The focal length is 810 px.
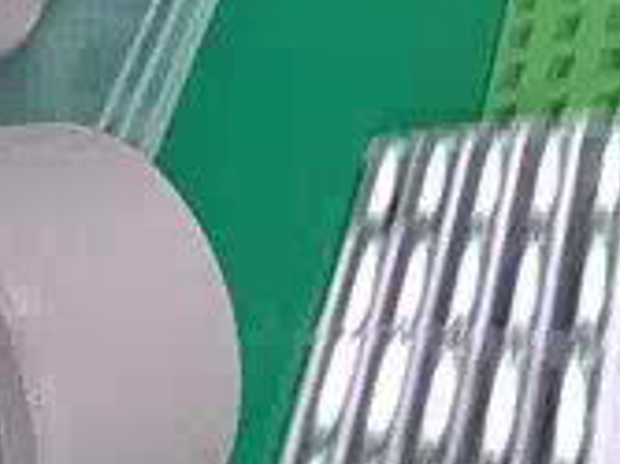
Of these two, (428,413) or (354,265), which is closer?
(428,413)

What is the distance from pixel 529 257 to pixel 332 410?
168 mm

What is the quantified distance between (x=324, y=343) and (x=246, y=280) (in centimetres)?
8.1

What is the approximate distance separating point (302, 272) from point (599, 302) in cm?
21.3

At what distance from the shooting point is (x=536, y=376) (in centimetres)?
48.6

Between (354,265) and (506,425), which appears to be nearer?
(506,425)

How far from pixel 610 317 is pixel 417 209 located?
0.546 ft

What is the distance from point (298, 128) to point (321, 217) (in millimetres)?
71

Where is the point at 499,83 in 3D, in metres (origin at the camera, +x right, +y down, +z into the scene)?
(0.190, -0.151, 0.824)

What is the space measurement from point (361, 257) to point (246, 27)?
19.0 centimetres

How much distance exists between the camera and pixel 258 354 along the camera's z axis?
1.859ft

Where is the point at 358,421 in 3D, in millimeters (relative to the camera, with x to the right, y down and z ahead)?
(31, 126, 543)

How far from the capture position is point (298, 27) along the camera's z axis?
612mm

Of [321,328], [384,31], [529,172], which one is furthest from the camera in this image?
[384,31]

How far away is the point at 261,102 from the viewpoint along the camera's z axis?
1.897 feet

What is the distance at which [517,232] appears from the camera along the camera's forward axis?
539 mm

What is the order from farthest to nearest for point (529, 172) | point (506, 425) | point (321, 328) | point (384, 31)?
point (384, 31) → point (321, 328) → point (529, 172) → point (506, 425)

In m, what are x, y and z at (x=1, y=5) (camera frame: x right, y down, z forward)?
(-0.141, -0.104, 0.354)

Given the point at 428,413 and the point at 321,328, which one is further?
the point at 321,328

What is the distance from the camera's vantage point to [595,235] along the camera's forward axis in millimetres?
504

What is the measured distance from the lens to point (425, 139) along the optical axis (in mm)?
624

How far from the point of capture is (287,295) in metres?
0.590

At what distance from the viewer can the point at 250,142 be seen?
568 mm
